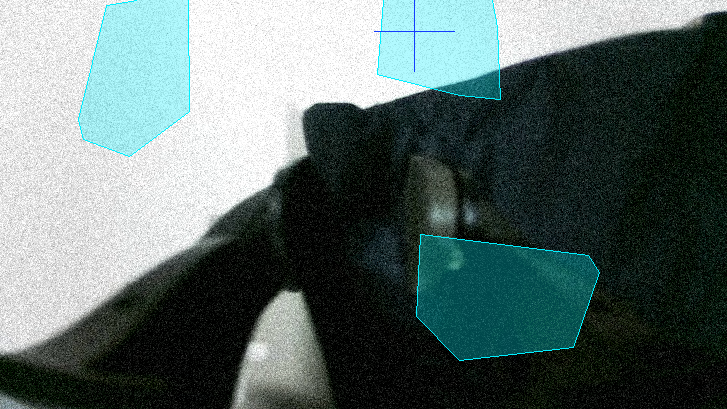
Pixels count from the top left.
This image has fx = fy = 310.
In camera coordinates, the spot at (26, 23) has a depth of 0.141 meters.
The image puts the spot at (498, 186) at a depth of 0.134 meters.
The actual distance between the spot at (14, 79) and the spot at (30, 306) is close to 0.111 meters.
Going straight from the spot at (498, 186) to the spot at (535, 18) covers 0.090 meters.
